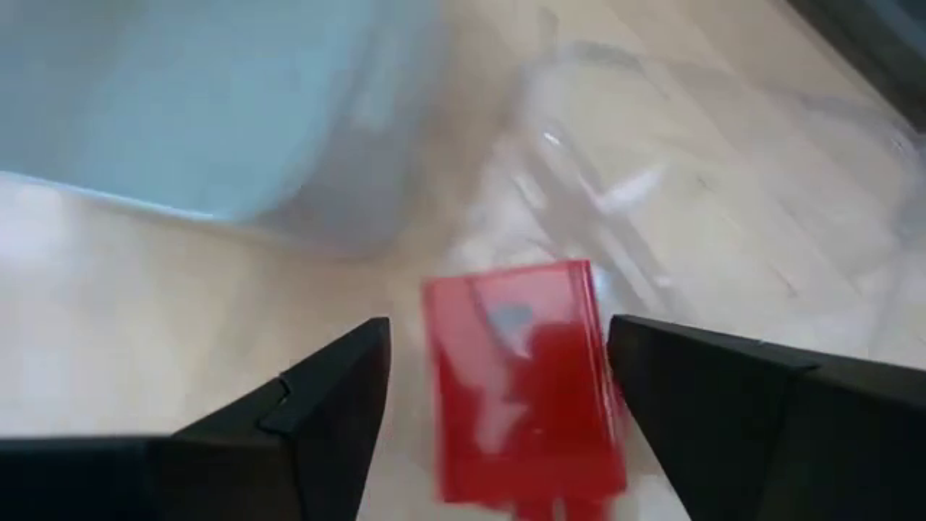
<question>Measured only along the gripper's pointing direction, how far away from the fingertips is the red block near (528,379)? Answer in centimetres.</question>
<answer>0.8 centimetres</answer>
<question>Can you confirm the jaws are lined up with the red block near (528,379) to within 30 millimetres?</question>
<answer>yes</answer>
